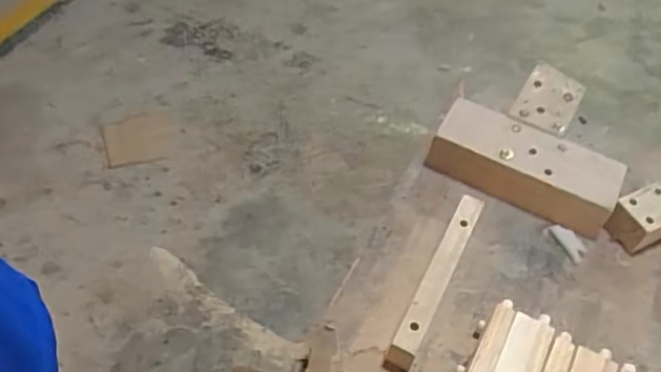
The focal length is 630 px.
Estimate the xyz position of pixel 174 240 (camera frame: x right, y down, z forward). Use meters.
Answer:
(-0.419, 0.146, 1.692)

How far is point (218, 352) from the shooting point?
1.49 meters

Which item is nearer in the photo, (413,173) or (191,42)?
(413,173)

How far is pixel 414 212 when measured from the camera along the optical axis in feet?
2.64

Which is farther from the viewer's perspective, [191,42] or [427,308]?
[191,42]

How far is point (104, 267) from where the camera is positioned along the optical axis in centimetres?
160.9

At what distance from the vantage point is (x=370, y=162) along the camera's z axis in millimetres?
1912

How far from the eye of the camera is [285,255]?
5.538 feet

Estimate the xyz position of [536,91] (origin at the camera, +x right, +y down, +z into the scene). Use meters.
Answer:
(0.272, -0.124, 0.855)

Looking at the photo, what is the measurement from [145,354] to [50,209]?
1.652 ft

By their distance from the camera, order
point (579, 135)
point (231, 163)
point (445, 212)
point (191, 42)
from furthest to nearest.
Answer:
point (191, 42) > point (231, 163) > point (579, 135) > point (445, 212)

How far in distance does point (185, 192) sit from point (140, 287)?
0.998 ft

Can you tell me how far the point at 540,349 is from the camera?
0.53 metres

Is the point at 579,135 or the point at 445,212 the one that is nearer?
the point at 445,212

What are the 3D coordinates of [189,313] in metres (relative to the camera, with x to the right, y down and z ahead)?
(-0.349, 0.316, 1.548)

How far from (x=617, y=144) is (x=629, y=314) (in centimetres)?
26.3

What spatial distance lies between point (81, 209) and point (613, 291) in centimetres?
138.7

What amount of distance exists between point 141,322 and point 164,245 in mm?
239

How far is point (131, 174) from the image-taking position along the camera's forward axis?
69.22 inches

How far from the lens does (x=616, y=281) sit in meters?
0.77

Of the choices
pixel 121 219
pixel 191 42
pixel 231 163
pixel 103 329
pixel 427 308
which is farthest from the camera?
pixel 191 42

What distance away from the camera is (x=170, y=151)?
1.82m

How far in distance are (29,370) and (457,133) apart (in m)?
0.59
